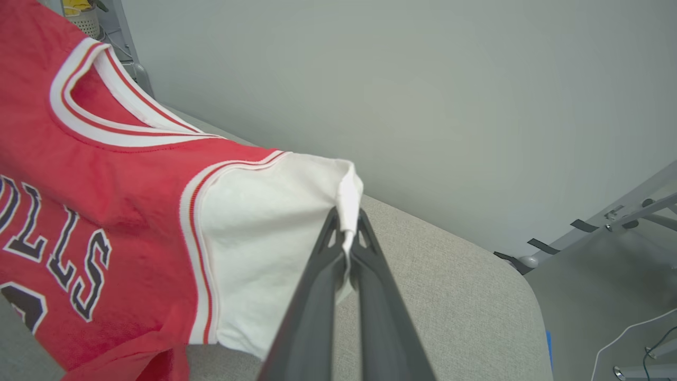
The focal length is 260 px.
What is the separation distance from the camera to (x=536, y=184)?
0.488 meters

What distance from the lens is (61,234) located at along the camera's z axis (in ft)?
0.614

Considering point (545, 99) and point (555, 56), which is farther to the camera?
point (545, 99)

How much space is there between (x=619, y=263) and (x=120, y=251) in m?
1.781

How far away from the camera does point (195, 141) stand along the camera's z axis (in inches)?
7.73

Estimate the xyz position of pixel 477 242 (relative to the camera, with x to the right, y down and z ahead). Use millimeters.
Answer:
(346, 131, 640)

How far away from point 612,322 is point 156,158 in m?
1.502

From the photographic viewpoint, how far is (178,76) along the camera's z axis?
0.706 metres

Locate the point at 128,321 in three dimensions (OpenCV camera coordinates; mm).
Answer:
(-145, 92, 174)

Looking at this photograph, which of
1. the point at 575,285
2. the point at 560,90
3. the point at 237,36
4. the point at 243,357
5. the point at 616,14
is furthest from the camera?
the point at 575,285

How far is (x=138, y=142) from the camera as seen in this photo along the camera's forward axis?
19.4cm

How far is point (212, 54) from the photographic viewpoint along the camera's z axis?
0.608 metres

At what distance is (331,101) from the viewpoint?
0.555 m

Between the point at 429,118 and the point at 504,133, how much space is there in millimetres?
130

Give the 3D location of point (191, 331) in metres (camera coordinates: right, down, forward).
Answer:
(-0.088, 0.086, 0.154)

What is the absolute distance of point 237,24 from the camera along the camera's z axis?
0.529 meters

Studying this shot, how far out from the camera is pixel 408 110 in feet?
1.638

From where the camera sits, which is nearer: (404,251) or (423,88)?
(404,251)

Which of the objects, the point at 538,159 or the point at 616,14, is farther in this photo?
the point at 538,159

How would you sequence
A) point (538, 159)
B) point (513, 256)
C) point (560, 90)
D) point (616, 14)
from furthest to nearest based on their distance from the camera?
point (513, 256) > point (538, 159) > point (560, 90) > point (616, 14)

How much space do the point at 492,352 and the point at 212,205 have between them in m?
0.371

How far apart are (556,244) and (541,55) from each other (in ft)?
1.352

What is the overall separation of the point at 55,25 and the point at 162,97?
0.673m
